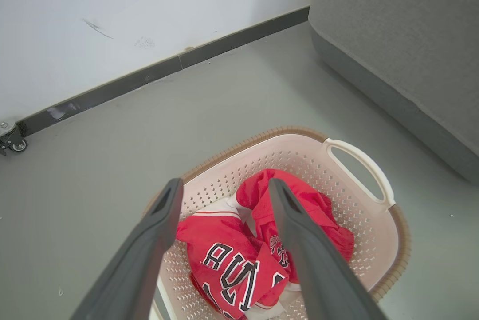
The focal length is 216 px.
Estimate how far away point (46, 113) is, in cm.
55.6
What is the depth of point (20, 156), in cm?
53.8
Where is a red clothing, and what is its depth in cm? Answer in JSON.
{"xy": [213, 234], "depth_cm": 30.4}
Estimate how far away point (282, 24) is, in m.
0.703
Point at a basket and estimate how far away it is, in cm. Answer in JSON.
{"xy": [360, 209], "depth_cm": 30.1}
